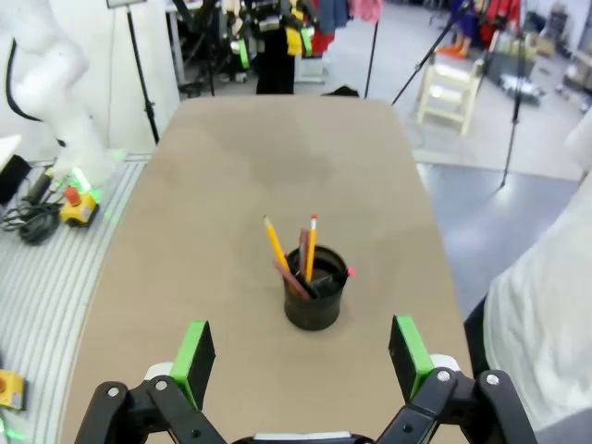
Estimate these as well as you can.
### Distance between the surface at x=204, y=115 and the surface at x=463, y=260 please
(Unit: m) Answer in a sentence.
The straight-line distance between the surface at x=204, y=115 and the surface at x=463, y=260 is 1.53 metres.

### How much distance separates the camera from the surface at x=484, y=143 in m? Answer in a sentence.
The range from the camera to the surface at x=484, y=143 is 2.38 metres.

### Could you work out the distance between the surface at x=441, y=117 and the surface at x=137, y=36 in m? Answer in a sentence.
The distance separating the surface at x=441, y=117 and the surface at x=137, y=36 is roughly 2.38 metres.

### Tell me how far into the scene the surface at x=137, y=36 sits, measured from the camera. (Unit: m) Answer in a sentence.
The distance from the camera to the surface at x=137, y=36 is 1.42 metres.

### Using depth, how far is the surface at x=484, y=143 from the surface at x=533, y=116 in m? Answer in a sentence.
The segment joining the surface at x=484, y=143 and the surface at x=533, y=116 has a length of 1.22 metres.

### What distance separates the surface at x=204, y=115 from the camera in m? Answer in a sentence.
From where the picture was taken, the surface at x=204, y=115 is about 0.83 metres away.

